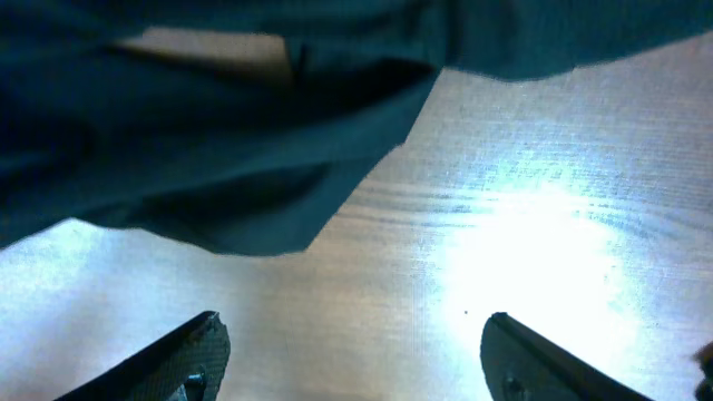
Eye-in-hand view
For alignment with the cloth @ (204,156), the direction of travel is left.
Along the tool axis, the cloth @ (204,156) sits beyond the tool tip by 12.2 centimetres.
